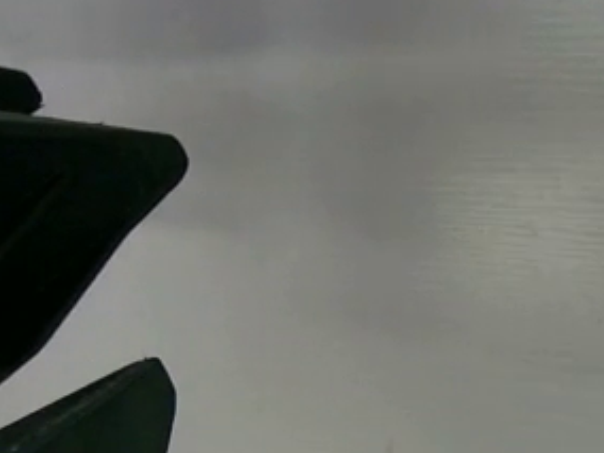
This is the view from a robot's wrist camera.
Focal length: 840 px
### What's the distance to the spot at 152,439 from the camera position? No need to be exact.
About 0.14 metres.

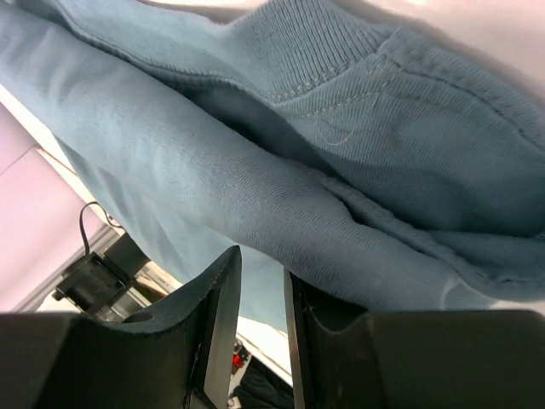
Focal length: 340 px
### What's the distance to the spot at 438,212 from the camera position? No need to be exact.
About 0.09 metres.

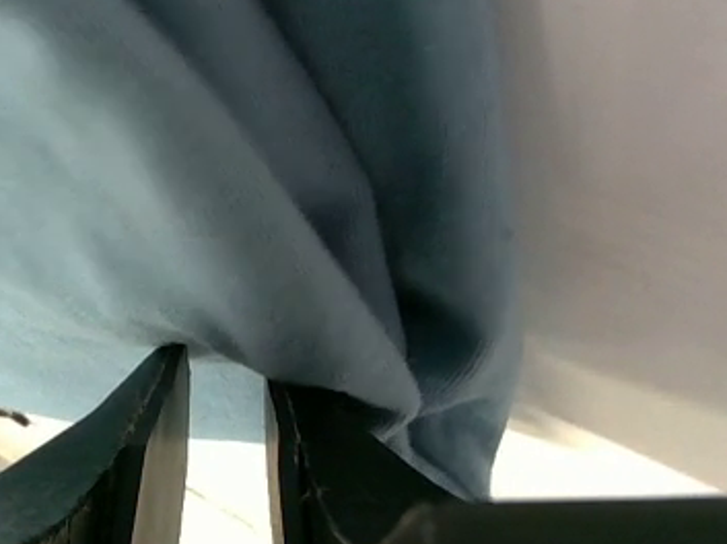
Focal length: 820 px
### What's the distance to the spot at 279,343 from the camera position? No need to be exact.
About 0.11 metres.

